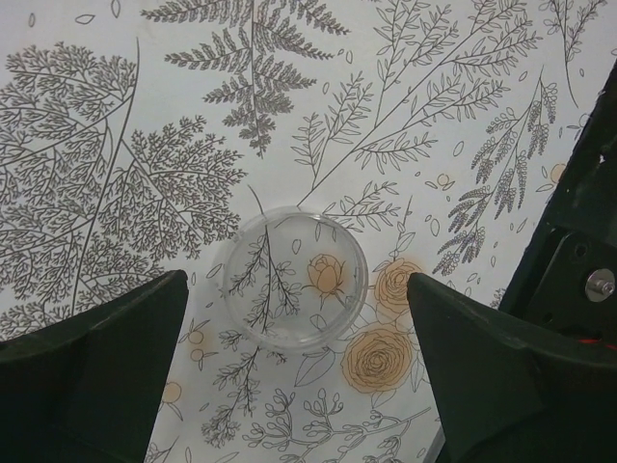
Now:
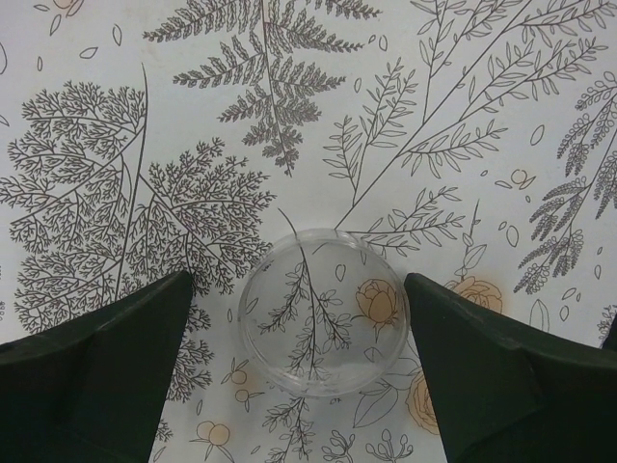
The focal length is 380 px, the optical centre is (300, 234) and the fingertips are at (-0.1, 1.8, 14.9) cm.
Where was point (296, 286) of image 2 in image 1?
[257, 256]
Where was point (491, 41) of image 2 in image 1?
[430, 70]
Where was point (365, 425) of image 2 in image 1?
[305, 384]
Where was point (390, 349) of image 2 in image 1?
[333, 317]
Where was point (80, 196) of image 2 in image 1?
[58, 153]
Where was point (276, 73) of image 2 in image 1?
[258, 67]
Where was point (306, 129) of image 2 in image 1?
[279, 119]
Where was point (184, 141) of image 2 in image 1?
[169, 114]
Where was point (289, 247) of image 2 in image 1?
[259, 221]
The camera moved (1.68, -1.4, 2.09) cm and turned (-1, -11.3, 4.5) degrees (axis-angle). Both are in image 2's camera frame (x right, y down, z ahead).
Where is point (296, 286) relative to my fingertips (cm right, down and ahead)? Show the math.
Match in image 1: (257, 256)
Lens distortion: small
Without the rotation = (257, 256) rotated by (1, 11.3, -4.5) degrees = (334, 250)
Parallax in x = 334 − 296 = 38 px
Pixels from centre = 334 − 300 = 34 px
Depth = (focal length × move right − pixels from centre × move ahead) ÷ parallax = (380 × 1.68 − 34 × 2.09) ÷ 38 = (638.4 − 71.06) ÷ 38 = 567.34 ÷ 38 = 14.9 cm
Right of the camera = (x − centre x) × depth ÷ focal length = (296 − 300) × 14.9 ÷ 380 = -0.2 cm
Down from the camera = (y − centre y) × depth ÷ focal length = (286 − 234) × 14.9 ÷ 380 = 2.0 cm
Offset = (right, down, depth) − fingertips = (-0.2, 2.0, 14.9) − (-0.1, 1.8, 14.9) = (-0.1, 0.2, 0.0) cm
Would the fingertips close on that exact spot? yes
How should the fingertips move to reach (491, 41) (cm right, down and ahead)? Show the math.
Match in image 1: (430, 70)
Lens distortion: small
Without the rotation = (430, 70) rotated by (1, 11.3, -4.5) degrees = (507, 33)
Parallax in x = 507 − 491 = 16 px
Pixels from centre = 507 − 300 = 207 px
Depth = (focal length × move right − pixels from centre × move ahead) ÷ parallax = (380 × 1.68 − 207 × 2.09) ÷ 16 = (638.4 − 432.63) ÷ 16 = 205.77 ÷ 16 = 12.9 cm
Right of the camera = (x − centre x) × depth ÷ focal length = (491 − 300) × 12.9 ÷ 380 = 6.5 cm
Down from the camera = (y − centre y) × depth ÷ focal length = (41 − 234) × 12.9 ÷ 380 = -6.6 cm
Offset = (right, down, depth) − fingertips = (6.5, -6.6, 12.9) − (-0.1, 1.8, 14.9) = (6.6, -8.4, -2.0) cm
Would the fingertips close on that exact spot? no
